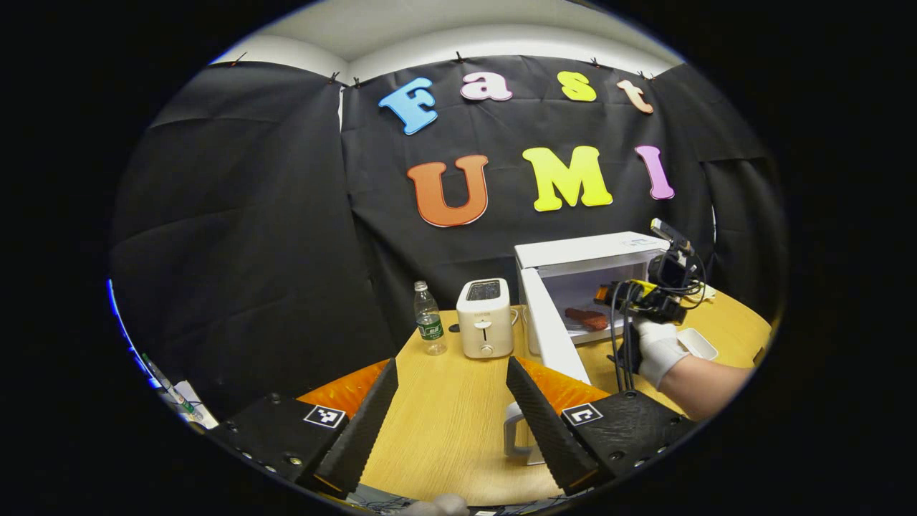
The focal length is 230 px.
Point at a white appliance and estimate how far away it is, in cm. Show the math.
Pixel: (482, 307)
Edge pixels: (459, 321), (509, 316)
Apparent span = sqrt((509 - 459)^2 + (321 - 316)^2) = 50 px
Real span ≈ 10.7 cm
Depth = focal length * real span / apparent span = 230 * 10.7 / 50 = 49.2 cm
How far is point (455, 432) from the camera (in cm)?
26.9
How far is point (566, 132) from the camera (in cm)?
71.3
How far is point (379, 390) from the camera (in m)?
0.099
